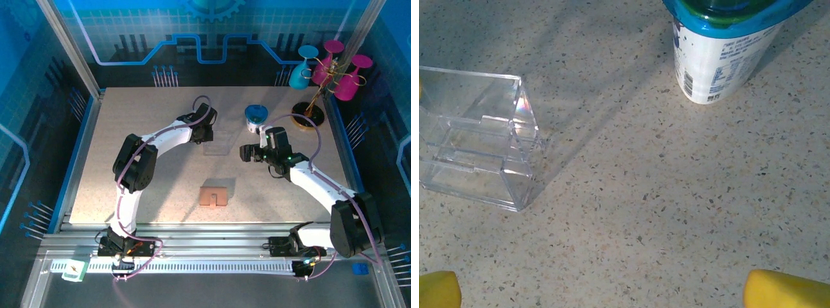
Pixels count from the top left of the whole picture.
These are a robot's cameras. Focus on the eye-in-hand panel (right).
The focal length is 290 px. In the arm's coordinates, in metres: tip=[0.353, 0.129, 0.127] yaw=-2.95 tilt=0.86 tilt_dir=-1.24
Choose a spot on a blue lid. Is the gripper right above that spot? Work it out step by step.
Blue lid: pixel (720, 30)
Going straight down, the gripper lands at: (627, 291)
Error right in the picture ~ 0.060 m
Error up in the picture ~ 0.123 m
Picture right, in the arm's axes = (cos(yaw), sin(yaw)) = (cos(-2.95), sin(-2.95)) = (-0.982, -0.190)
Picture up, in the arm's axes = (-sin(yaw), cos(yaw)) = (0.190, -0.982)
Move = error right * picture right + error up * picture up = 0.060 * (-0.982, -0.190) + 0.123 * (0.190, -0.982) = (-0.036, -0.132) m
New position = tip + move = (0.353, 0.129) + (-0.036, -0.132) = (0.317, -0.003) m
Distance to move = sqrt((-0.036)**2 + (-0.132)**2) = 0.137 m
Lined up (within 0.02 m)? 0.137 >= 0.02, so no
